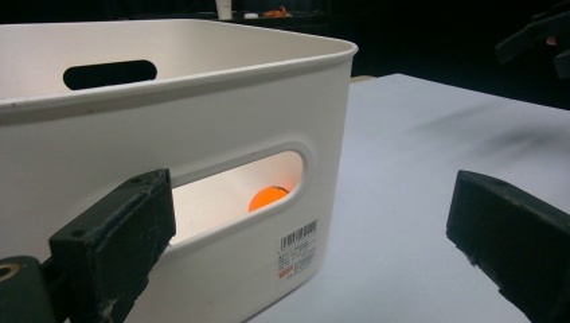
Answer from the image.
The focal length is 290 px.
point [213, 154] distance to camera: 4in.
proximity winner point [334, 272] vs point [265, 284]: Point [265, 284].
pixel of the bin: [168, 101]
